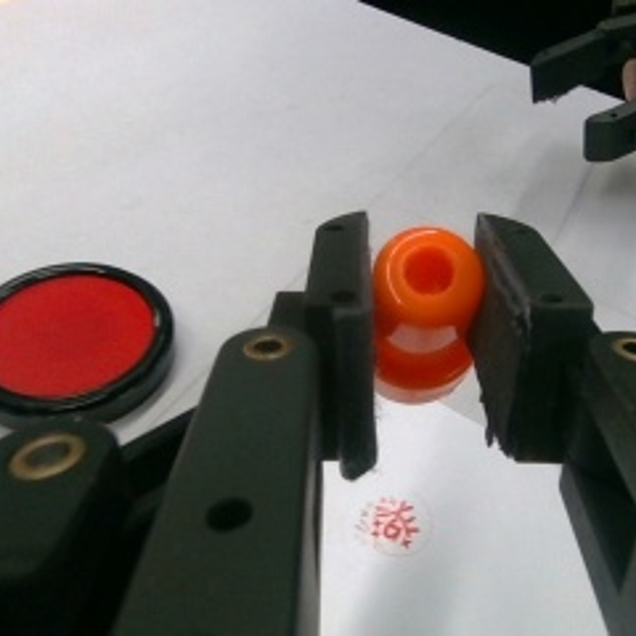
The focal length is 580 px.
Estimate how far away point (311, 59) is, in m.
0.406
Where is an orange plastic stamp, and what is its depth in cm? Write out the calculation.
Position in the image: (425, 263)
Endpoints: (429, 229), (429, 398)
Size in pixels = 398 - 229 = 169 px
True size: about 3.1 cm
Depth = focal length * true size / size in pixels = 580 * 3.1 / 169 = 10.6 cm
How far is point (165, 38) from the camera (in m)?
0.391
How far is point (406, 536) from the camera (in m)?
0.180
